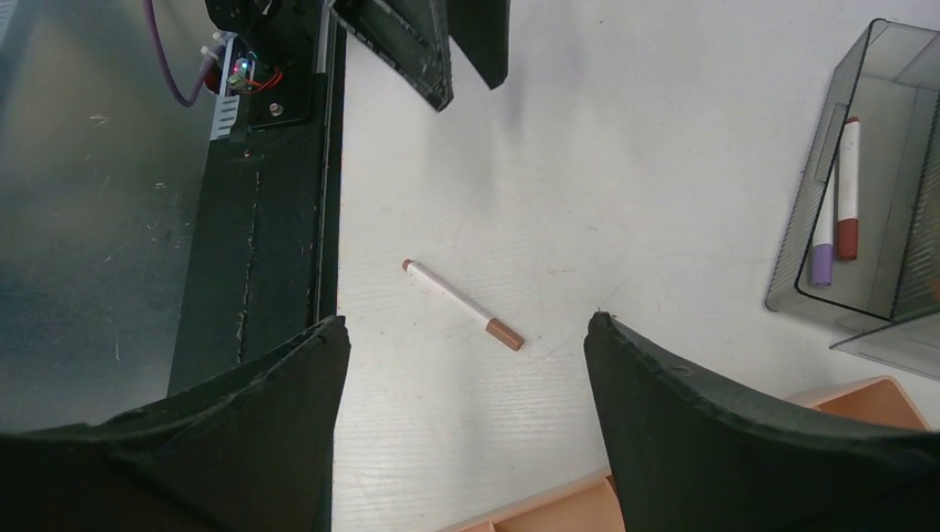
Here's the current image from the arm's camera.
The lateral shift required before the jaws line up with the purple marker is 26.3 cm to the right.
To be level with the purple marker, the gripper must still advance 14.6 cm.
